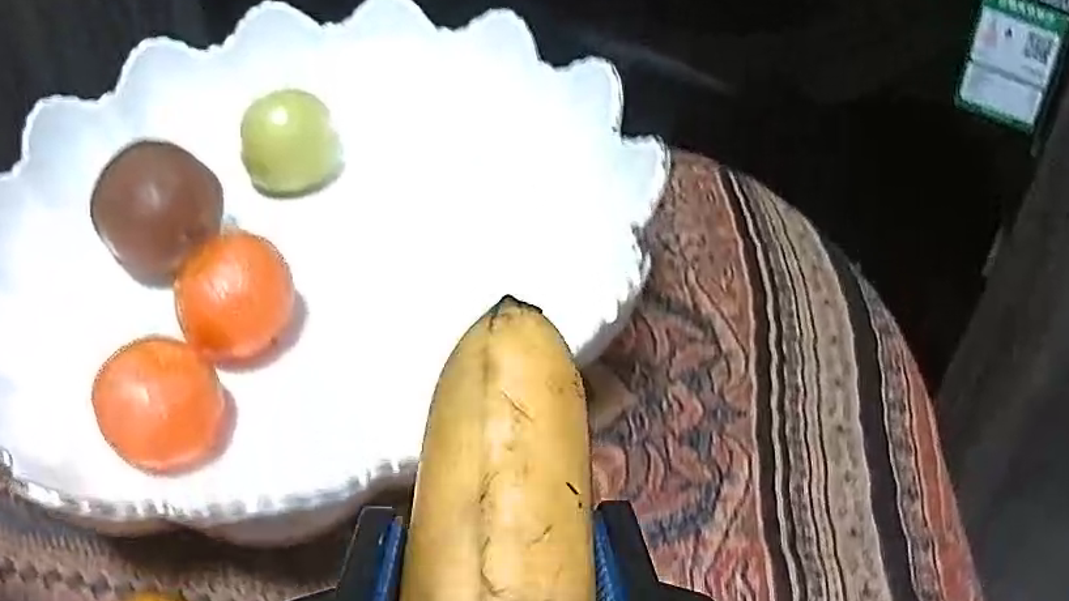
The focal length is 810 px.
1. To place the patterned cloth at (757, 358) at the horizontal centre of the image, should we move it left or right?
Left.
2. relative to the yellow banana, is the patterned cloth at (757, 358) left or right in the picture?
Right.
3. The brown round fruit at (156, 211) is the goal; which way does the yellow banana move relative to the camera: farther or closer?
Farther.
